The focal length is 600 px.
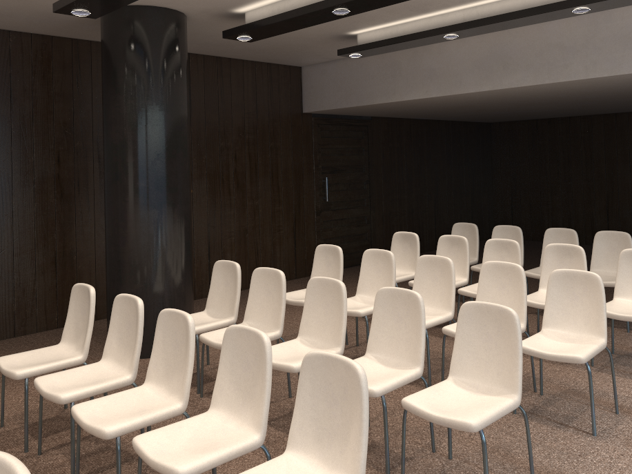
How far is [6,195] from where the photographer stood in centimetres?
621

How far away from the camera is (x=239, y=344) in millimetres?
3082

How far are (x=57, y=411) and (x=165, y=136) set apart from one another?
2.36m

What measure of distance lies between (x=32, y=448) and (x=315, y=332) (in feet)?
6.13

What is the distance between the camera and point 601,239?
6361mm

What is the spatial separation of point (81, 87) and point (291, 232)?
11.8 ft

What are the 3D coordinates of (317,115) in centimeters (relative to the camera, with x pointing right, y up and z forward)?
(3, 187, 918)

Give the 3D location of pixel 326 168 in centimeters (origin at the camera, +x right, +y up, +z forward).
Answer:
(17, 107, 942)

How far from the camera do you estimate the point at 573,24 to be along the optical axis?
19.4ft

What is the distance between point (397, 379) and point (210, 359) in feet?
8.00

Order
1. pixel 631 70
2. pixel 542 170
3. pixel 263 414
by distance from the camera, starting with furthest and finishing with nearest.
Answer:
pixel 542 170 → pixel 631 70 → pixel 263 414

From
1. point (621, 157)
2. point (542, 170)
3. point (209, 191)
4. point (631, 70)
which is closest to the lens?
point (631, 70)

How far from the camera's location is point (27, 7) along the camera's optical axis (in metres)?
5.19

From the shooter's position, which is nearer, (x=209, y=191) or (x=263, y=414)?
(x=263, y=414)

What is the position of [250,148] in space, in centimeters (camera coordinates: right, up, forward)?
(-90, 122, 831)

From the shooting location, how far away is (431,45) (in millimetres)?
7162

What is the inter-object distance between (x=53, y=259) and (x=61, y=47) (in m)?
2.30

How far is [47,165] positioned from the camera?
6457mm

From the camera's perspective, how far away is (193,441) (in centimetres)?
288

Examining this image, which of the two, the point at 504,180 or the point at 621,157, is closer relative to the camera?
the point at 621,157

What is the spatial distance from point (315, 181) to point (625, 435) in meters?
6.04

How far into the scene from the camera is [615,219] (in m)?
11.1

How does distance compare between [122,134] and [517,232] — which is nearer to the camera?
[122,134]
